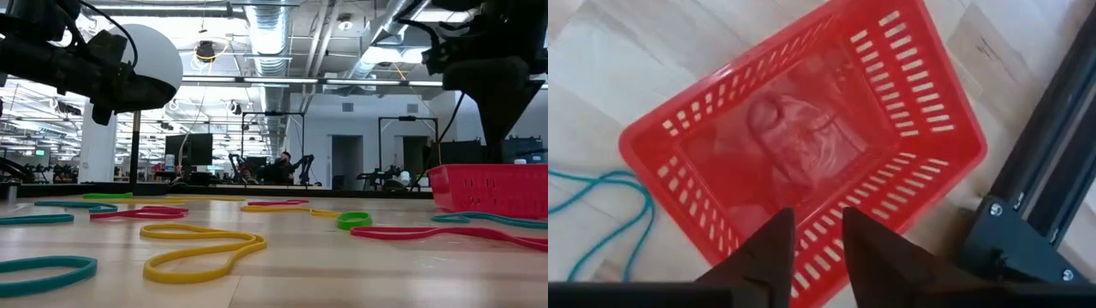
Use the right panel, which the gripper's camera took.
Operator: Depth reading at the bin seen at (808, 149) in mm?
Robot: 199
